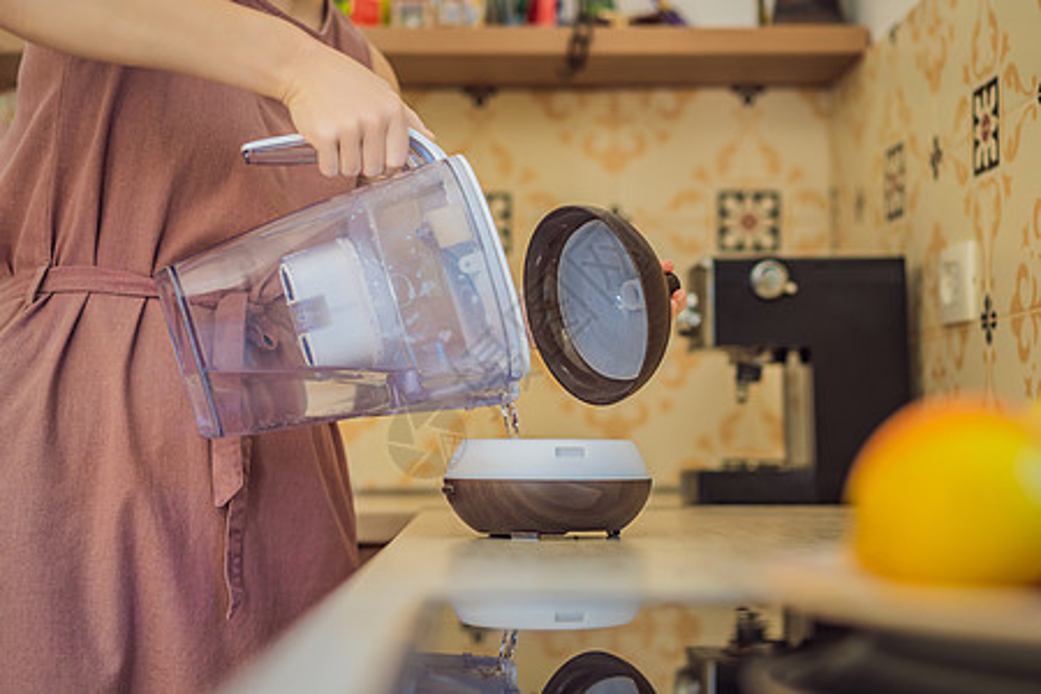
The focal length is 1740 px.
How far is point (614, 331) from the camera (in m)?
1.397
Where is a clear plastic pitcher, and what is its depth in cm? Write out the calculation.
Pixel: (352, 306)
Endpoints: (176, 352), (505, 269)
Apparent size = sqrt((505 - 176)**2 + (352 - 269)**2) = 339 px
True size ~ 25.8 cm
Depth = focal length * true size / apparent size = 1740 * 25.8 / 339 = 132.4 cm
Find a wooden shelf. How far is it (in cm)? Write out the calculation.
Pixel: (621, 58)
Endpoints: (389, 58), (861, 54)
Apparent size = sqrt((861 - 389)**2 + (58 - 54)**2) = 472 px
True size ~ 66.3 cm
Depth = focal length * true size / apparent size = 1740 * 66.3 / 472 = 244.4 cm
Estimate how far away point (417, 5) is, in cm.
245.4
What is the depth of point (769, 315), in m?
2.042
